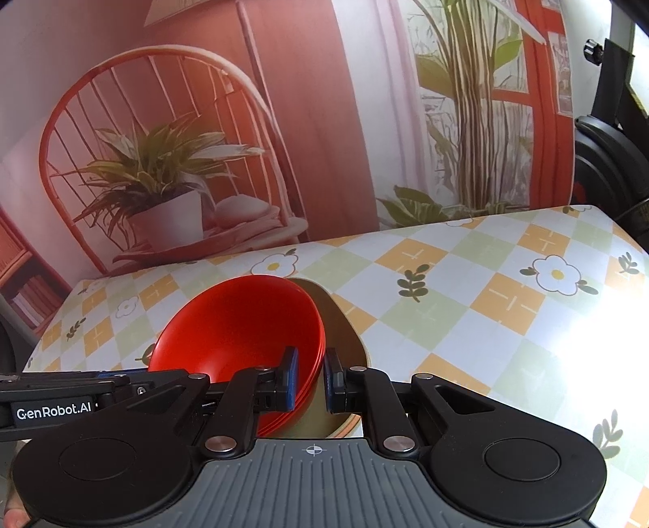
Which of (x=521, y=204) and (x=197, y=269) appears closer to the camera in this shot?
(x=197, y=269)

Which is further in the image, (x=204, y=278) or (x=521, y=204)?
(x=521, y=204)

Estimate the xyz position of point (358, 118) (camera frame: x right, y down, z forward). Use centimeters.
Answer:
(6.6, -22.9, 37.3)

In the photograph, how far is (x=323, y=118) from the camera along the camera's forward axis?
0.373 meters

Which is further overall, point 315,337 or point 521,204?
point 521,204

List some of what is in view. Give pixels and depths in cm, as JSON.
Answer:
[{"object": "red bowls", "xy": [239, 329], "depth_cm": 19.6}, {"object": "printed backdrop", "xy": [162, 163], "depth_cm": 39.2}, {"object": "olive plate", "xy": [341, 337], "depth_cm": 19.0}]

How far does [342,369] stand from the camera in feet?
0.363

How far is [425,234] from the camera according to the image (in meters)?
0.330

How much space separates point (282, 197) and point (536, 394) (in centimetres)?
42.1

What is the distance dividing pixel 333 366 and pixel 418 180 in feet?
1.331

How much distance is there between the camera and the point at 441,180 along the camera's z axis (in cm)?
43.2

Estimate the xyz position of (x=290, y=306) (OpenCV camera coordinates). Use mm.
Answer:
(-12, 13, 175)

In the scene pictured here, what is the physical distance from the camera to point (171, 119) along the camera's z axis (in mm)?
344

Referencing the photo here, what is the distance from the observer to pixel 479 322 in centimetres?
22.4

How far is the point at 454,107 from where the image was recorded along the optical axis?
34.9 cm

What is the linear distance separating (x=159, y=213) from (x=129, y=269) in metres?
0.156

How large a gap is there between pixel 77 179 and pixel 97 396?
0.455 meters

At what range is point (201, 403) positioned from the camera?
3.13 inches
